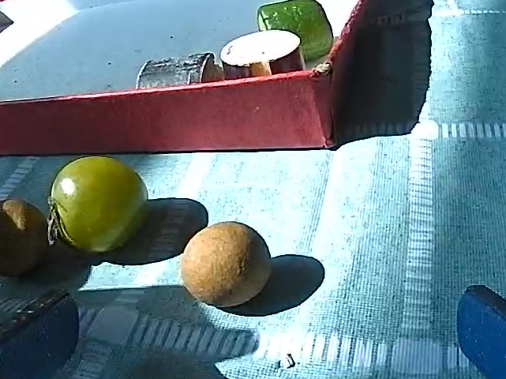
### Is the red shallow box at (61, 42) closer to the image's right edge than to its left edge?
No

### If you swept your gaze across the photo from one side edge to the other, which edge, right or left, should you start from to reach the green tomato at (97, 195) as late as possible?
Right

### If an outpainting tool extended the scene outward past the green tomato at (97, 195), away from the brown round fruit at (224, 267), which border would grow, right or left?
Left

